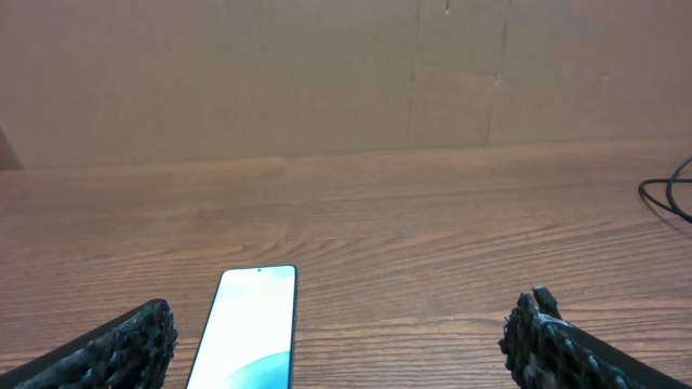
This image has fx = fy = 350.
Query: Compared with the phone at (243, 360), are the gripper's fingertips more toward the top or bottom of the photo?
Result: Top.
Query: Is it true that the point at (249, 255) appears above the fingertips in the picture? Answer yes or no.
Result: Yes.
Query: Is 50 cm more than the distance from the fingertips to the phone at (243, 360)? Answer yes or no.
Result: Yes.
